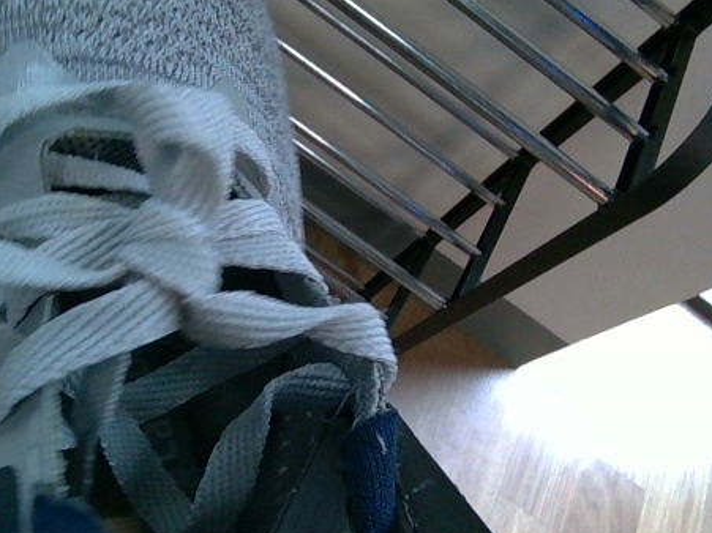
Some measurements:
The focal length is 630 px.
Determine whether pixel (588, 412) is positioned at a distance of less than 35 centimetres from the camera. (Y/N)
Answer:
N.
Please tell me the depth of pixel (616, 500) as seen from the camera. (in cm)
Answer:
Approx. 81.7 centimetres.
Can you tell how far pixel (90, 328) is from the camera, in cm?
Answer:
Approx. 7.6 centimetres.
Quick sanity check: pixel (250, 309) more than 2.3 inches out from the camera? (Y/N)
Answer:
Y.
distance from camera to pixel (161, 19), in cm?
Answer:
Approx. 13.8 centimetres.
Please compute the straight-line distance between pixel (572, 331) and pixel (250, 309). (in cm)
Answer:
Approx. 69.2 centimetres.
